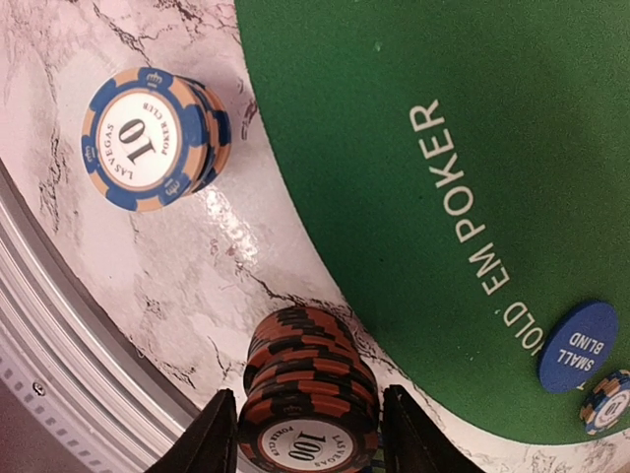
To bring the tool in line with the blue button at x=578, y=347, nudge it right.
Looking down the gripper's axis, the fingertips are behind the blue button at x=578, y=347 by 16 mm.
